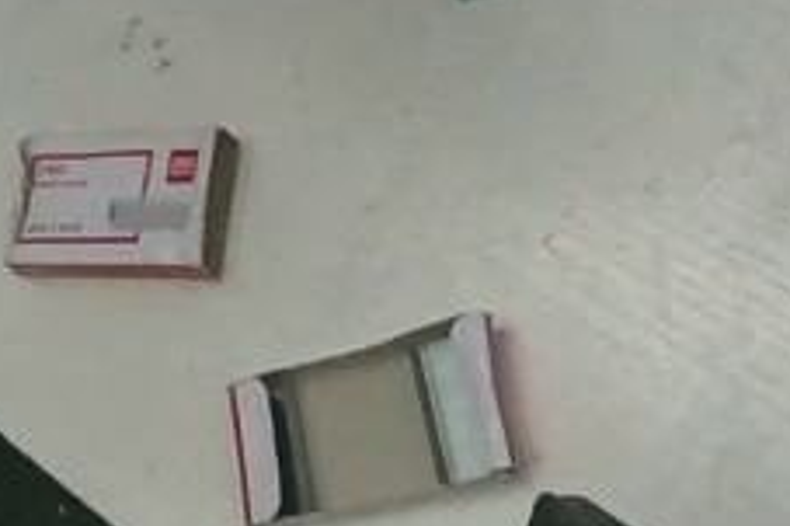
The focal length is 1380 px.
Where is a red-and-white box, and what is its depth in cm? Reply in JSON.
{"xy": [133, 203], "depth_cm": 37.3}
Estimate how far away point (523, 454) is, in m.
0.319
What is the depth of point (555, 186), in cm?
33.0
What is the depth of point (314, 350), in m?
0.351
